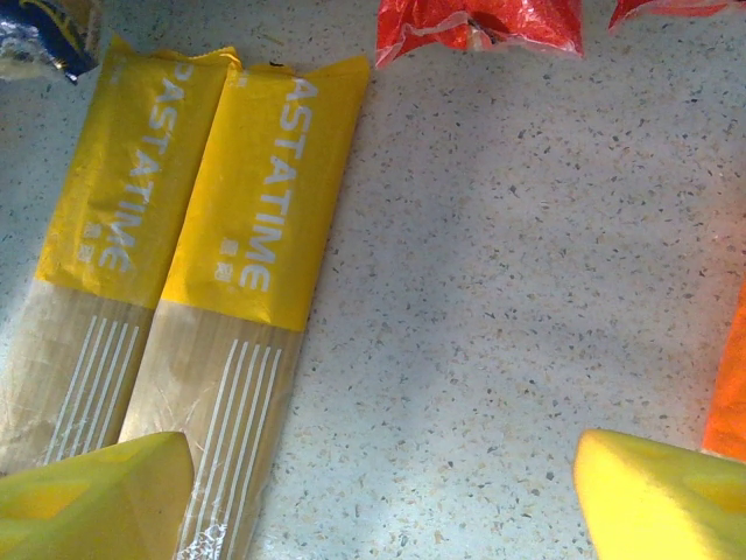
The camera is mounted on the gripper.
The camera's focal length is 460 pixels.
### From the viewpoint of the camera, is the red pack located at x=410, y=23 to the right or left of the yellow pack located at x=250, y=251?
Right

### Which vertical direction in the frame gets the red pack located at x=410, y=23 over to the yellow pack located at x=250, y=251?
Down

